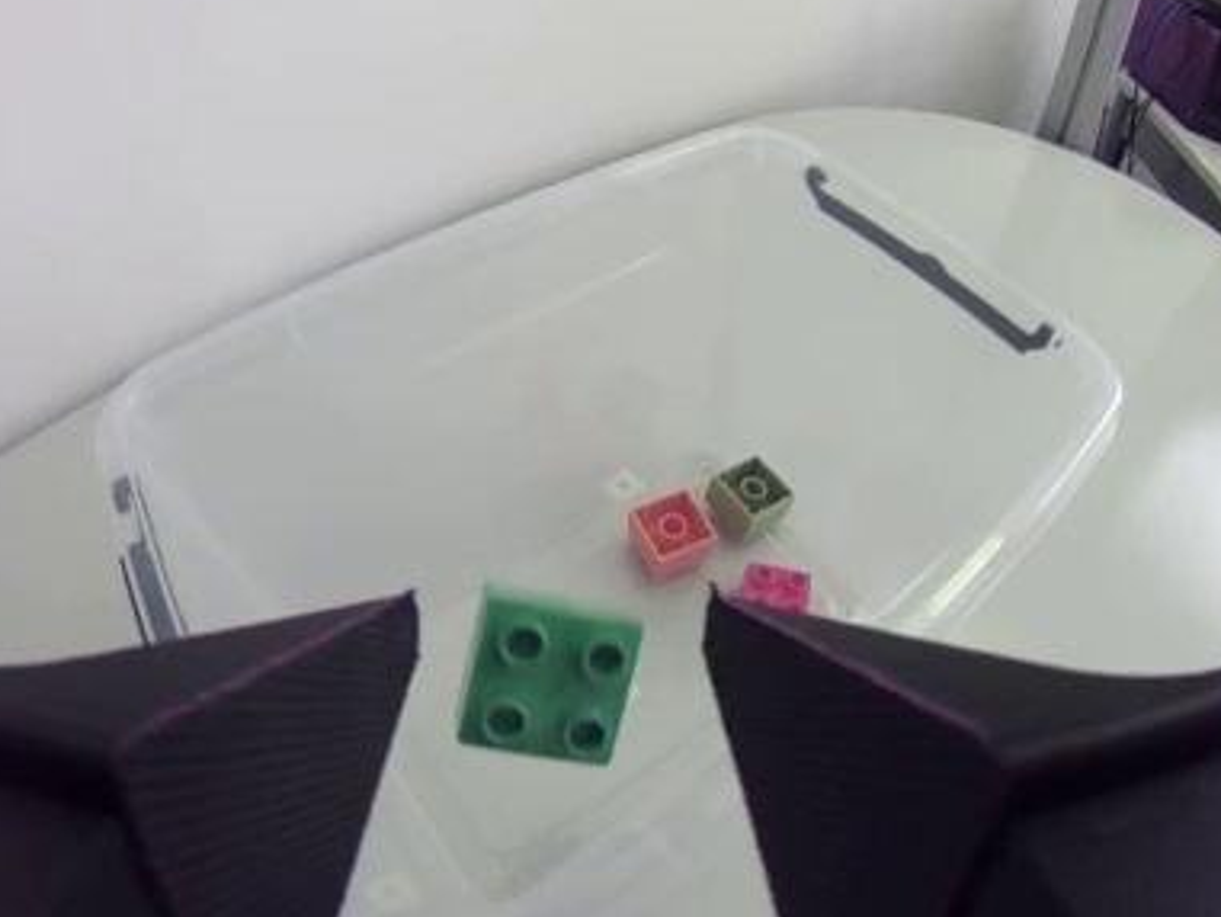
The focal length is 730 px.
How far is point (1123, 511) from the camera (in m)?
0.356
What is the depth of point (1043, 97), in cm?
117.9
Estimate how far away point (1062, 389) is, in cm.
20.9
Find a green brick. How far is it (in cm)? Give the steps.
Location: (559, 652)
Edges: (468, 664), (625, 697)
Apparent size = sqrt((625 - 468)^2 + (697 - 664)^2) = 160 px
Real size ≈ 2.8 cm
Distance = focal length * real size / apparent size = 730 * 2.8 / 160 = 12.8 cm
